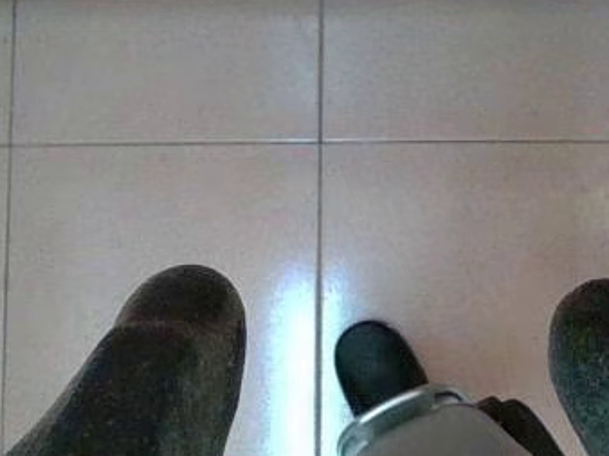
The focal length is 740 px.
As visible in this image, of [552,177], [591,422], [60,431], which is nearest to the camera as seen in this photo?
[60,431]

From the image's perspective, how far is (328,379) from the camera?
25.59 inches

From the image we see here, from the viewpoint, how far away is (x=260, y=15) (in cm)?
67.1

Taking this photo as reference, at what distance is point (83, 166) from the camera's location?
683 millimetres

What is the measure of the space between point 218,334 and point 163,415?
0.02m

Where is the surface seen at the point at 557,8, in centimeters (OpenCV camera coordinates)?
(22.6, -19.7, 64.0)

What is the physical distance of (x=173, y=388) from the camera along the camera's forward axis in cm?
7.0

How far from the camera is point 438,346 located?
2.102 feet

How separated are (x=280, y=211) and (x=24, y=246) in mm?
240

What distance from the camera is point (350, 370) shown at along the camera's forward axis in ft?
2.07

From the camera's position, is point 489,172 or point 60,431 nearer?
point 60,431

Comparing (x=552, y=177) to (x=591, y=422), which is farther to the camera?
(x=552, y=177)

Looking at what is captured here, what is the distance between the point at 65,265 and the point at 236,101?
21.8 cm

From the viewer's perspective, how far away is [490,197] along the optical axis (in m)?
0.64

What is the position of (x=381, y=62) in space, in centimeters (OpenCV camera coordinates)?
(6.9, -15.0, 65.7)

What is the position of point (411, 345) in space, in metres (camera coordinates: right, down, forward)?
(0.096, 0.105, 0.644)

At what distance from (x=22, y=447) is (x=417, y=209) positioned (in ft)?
1.96

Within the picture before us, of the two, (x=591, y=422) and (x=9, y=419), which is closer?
(x=591, y=422)

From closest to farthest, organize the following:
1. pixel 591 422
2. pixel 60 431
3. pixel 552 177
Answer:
pixel 60 431 < pixel 591 422 < pixel 552 177

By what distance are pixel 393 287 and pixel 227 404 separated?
0.56 meters

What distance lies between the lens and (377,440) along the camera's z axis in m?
0.35

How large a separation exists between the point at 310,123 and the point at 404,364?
23.2cm

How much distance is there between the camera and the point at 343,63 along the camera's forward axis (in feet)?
2.17
